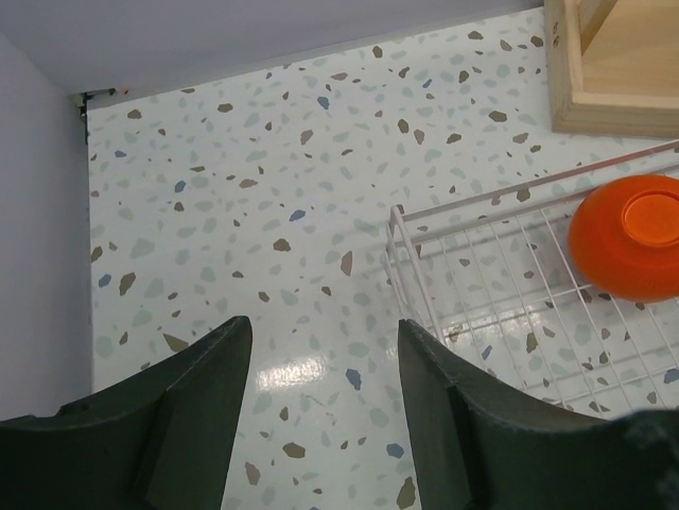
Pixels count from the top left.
- If the hand sits mid-frame, which side of it, left or right, has more room to spare because of the dish rack near (482, 270)?
- Left.
- Starting at the middle of the photo, does the path to the orange bowl near (623, 234) head away from or towards the right border?
- Towards.
- Suppose someone pokes the orange bowl near (623, 234) so it slides left in the picture; does it go away from the centre or toward the centre of the frame?
- Toward the centre.
